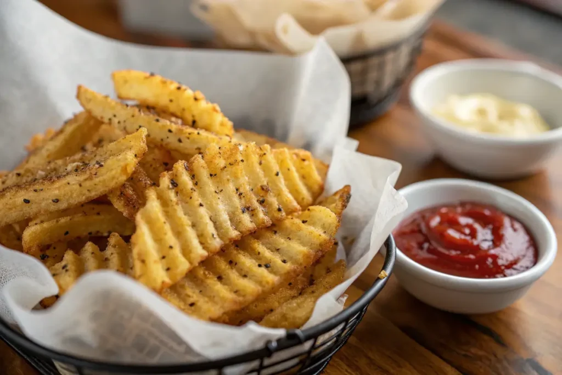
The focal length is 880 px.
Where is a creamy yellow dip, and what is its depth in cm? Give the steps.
Location: (491, 115)
Endpoints: (436, 106), (547, 125)
Apparent size = √((547 − 436)² + (125 − 106)²) = 113 px
Physical size ≈ 6.7 cm
Depth = focal length × physical size ÷ apparent size = 880 × 6.7 ÷ 113 = 52.2 cm
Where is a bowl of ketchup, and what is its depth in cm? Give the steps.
Location: (470, 245)
Endpoints: (393, 235), (555, 255)
Apparent size = √((555 − 393)² + (255 − 235)²) = 163 px
Physical size ≈ 7.7 cm
Depth = focal length × physical size ÷ apparent size = 880 × 7.7 ÷ 163 = 41.6 cm
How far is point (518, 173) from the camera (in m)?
0.504
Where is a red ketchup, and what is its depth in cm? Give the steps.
Location: (467, 241)
Endpoints: (394, 231), (537, 250)
Apparent size = √((537 − 394)² + (250 − 231)²) = 144 px
Physical size ≈ 6.9 cm
Depth = focal length × physical size ÷ apparent size = 880 × 6.9 ÷ 144 = 42.2 cm
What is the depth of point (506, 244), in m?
0.417
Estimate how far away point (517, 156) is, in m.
0.486
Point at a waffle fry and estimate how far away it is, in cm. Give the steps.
Location: (214, 207)
Endpoints: (133, 253), (305, 160)
Apparent size = √((305 − 133)² + (253 − 160)²) = 196 px
Physical size ≈ 8.0 cm
Depth = focal length × physical size ÷ apparent size = 880 × 8.0 ÷ 196 = 35.9 cm
